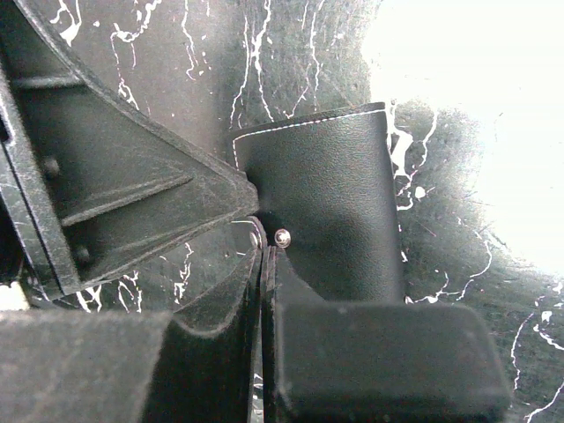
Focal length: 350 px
2 inches — is the point at x=107, y=231 closer than that to the camera? Reply YES or NO.
Answer:
NO
Quick one: depth of the point at x=497, y=233?
Answer:
5.6 inches
What's farther from the viewpoint: the point at x=103, y=12 or the point at x=522, y=106?
Answer:
the point at x=103, y=12
